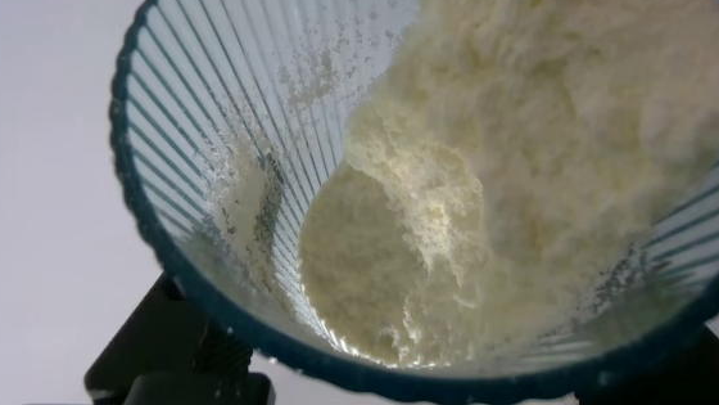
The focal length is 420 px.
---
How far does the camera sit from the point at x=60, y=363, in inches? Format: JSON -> {"answer_in": 15.9}
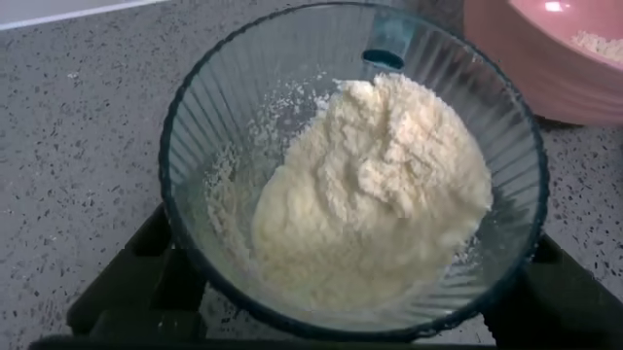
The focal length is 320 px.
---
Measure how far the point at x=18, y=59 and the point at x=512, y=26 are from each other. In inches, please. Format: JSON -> {"answer_in": 12.1}
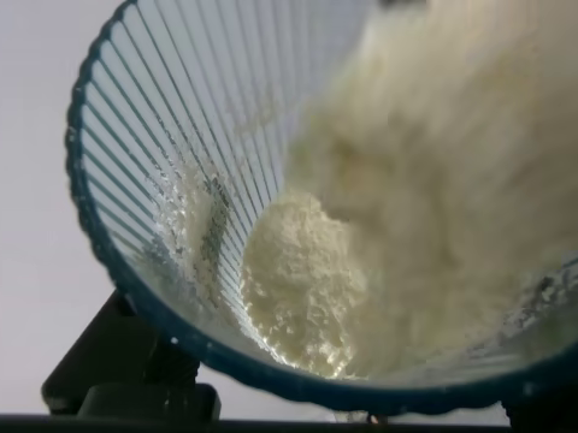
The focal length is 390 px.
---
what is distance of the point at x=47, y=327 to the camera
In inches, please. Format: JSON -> {"answer_in": 13.0}
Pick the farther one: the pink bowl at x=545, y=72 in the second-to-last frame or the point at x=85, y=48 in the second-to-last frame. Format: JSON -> {"answer": "point at x=85, y=48 in the second-to-last frame"}
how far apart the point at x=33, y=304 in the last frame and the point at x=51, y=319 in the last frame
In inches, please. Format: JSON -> {"answer_in": 0.8}
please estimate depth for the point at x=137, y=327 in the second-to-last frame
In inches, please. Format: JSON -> {"answer_in": 2.5}
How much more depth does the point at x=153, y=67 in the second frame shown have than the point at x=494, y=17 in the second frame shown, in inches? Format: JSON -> {"answer_in": 2.7}
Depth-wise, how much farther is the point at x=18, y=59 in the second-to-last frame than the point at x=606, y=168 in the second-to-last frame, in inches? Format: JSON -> {"answer_in": 1.4}
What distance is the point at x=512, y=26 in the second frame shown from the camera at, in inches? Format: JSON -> {"answer_in": 5.6}
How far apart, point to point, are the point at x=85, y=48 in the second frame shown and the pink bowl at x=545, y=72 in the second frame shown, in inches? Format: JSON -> {"answer_in": 11.3}
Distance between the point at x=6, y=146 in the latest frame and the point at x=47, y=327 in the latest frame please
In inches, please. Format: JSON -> {"answer_in": 6.3}
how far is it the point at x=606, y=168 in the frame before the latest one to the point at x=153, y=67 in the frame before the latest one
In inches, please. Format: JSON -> {"answer_in": 11.6}
